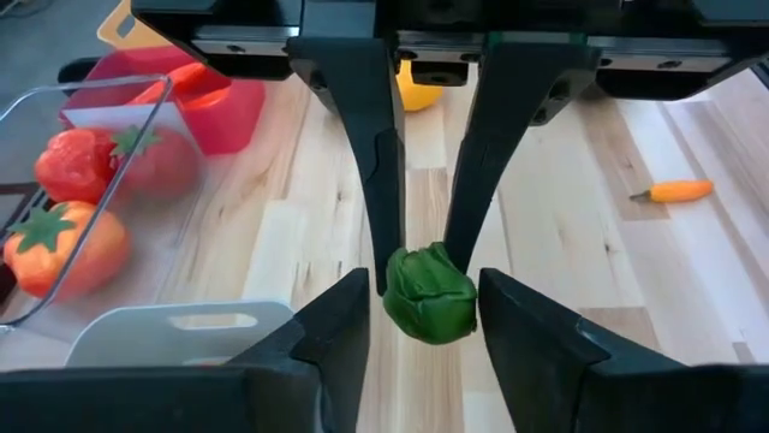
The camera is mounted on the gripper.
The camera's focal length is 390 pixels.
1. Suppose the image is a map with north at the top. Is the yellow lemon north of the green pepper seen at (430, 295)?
yes
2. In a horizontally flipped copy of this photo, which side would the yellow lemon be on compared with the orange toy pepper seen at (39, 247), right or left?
left
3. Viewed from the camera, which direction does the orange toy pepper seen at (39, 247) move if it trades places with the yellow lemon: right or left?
right
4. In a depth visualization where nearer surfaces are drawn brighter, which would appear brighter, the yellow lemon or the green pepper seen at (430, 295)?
the green pepper
